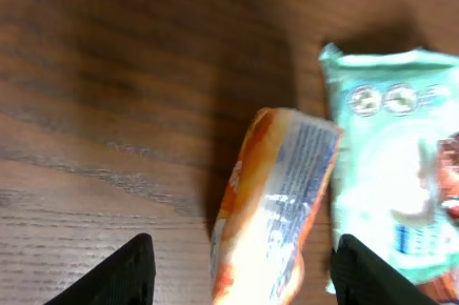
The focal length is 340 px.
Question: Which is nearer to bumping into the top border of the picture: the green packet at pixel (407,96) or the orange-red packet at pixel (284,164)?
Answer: The green packet

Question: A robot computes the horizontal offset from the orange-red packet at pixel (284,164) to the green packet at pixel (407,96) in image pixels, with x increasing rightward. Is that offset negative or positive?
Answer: Positive

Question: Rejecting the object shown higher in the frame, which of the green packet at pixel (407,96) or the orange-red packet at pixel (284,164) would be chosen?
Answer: The orange-red packet

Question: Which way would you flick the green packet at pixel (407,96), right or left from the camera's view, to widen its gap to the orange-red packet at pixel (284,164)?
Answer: Right

